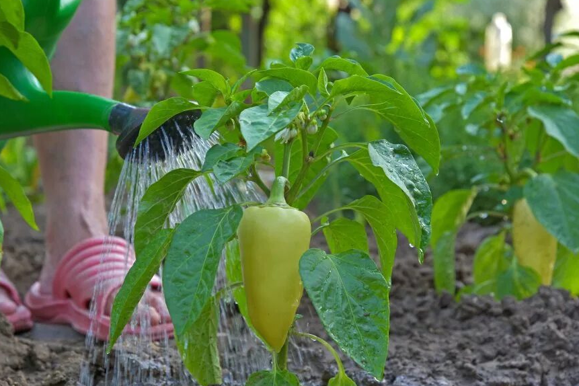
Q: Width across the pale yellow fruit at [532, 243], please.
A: 0.05 meters
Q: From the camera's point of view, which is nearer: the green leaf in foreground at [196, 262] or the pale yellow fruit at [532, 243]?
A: the green leaf in foreground
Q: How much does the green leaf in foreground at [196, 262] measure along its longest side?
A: 0.11 meters
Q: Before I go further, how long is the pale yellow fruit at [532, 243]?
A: 0.12 meters
